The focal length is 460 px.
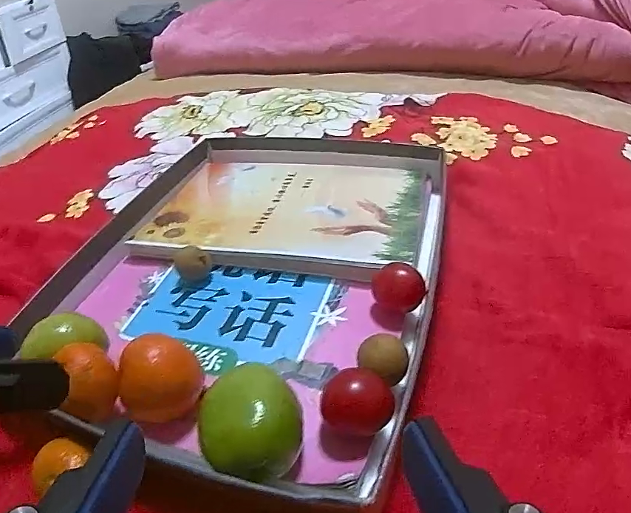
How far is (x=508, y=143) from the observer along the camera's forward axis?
0.40 meters

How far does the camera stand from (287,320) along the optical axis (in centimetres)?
25.3

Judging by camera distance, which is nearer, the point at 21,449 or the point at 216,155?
the point at 21,449

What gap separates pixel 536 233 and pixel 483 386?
13.8cm

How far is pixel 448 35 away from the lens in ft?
2.09

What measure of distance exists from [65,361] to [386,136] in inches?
14.03

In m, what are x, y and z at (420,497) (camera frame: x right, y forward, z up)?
(0.027, 0.096, -0.057)

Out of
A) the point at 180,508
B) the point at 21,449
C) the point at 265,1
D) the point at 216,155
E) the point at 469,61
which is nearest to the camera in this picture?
the point at 180,508

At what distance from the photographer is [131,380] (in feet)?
0.61

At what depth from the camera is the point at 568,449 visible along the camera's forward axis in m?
0.17

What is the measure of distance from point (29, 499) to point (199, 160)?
0.33 meters

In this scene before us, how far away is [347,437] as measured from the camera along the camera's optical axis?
0.619ft

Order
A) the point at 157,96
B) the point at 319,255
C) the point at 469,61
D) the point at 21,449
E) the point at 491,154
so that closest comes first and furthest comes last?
the point at 21,449 < the point at 319,255 < the point at 491,154 < the point at 469,61 < the point at 157,96

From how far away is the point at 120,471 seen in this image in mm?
88

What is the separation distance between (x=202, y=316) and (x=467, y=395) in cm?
15.6

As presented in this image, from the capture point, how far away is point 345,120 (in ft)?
1.58

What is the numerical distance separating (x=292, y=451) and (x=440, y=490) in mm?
88

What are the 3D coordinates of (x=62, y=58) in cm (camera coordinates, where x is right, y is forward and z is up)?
(-91.2, 138.3, 76.9)

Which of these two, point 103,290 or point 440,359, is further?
point 103,290

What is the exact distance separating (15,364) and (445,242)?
0.26 meters

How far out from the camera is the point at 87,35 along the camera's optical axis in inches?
60.55

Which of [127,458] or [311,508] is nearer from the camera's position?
[127,458]

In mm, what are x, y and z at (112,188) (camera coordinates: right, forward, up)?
(-195, 408, 70)
